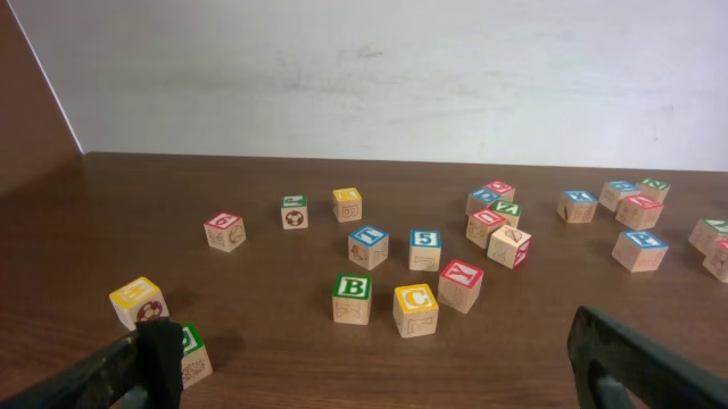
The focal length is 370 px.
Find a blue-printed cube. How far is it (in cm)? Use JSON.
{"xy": [640, 249], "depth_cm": 36.5}
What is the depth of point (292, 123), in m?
0.615
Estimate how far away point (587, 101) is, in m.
0.556
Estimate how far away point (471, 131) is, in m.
0.595
